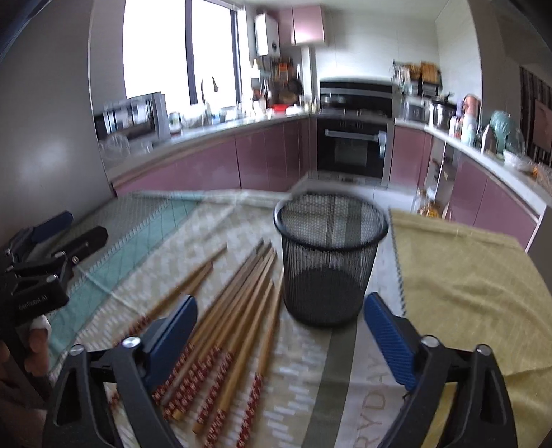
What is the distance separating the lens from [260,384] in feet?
0.456

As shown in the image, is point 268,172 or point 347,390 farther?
point 268,172

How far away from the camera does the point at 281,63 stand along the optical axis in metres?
2.205

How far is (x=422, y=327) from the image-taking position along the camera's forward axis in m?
0.162

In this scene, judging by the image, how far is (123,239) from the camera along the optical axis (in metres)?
0.331

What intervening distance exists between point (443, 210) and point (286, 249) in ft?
5.207

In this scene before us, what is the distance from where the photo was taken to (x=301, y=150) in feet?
7.042

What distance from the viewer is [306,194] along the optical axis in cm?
20.2

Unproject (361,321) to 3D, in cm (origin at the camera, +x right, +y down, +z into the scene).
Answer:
(8.0, 9.1, 18.2)

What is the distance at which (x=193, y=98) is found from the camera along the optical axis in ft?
5.039

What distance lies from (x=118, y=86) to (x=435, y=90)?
3.001 m

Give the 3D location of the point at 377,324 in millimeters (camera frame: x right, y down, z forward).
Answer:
(49, 48, 90)

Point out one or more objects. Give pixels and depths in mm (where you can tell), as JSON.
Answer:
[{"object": "mesh cup", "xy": [330, 258]}, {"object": "chopsticks", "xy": [239, 312], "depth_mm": 202}]

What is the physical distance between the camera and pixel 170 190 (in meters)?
0.796

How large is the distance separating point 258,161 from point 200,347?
1.347m

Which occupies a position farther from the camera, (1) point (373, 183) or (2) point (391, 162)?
(1) point (373, 183)

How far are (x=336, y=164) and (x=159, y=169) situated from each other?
1.973 m

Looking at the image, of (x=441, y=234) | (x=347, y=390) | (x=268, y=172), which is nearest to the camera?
(x=347, y=390)
